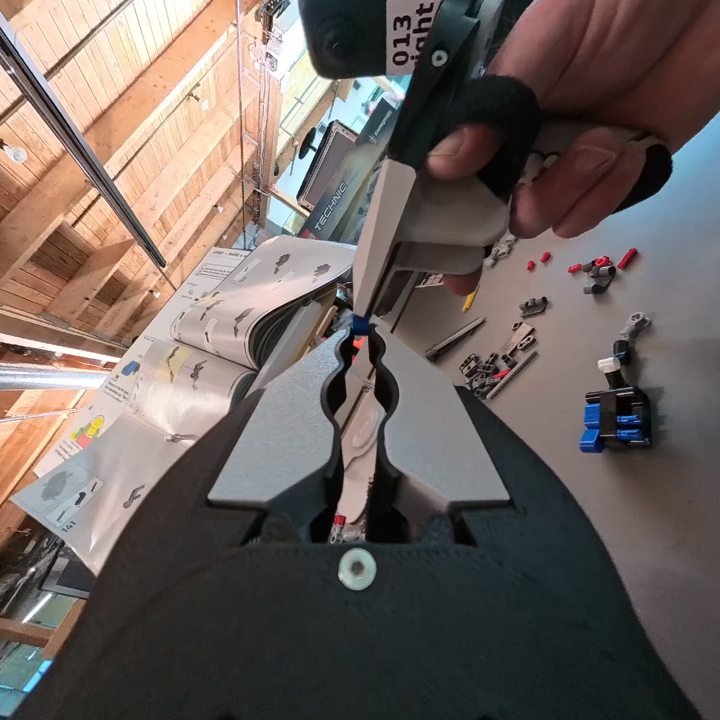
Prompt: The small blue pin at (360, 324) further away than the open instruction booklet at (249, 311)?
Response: no

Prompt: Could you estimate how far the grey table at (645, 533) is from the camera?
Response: approx. 13.9 cm

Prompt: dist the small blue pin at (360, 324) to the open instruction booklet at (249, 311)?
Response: approx. 26.1 cm

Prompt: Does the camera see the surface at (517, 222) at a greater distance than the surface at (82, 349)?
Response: no

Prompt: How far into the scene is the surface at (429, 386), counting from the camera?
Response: approx. 9.5 cm

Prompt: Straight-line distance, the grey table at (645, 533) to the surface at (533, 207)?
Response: approx. 16.1 cm

